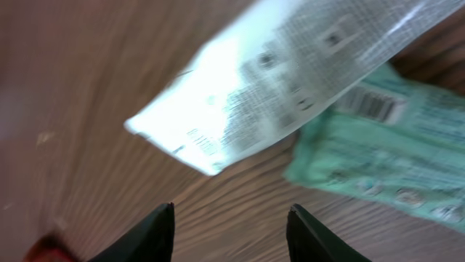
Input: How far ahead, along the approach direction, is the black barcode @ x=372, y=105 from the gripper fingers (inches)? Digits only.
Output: 1.3
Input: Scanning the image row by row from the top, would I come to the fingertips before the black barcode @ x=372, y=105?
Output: no
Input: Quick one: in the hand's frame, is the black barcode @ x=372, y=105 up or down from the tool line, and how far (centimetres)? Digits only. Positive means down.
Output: -3.6
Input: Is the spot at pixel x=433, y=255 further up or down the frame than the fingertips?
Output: down
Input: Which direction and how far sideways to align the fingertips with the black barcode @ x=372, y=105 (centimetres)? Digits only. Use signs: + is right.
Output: 6.7
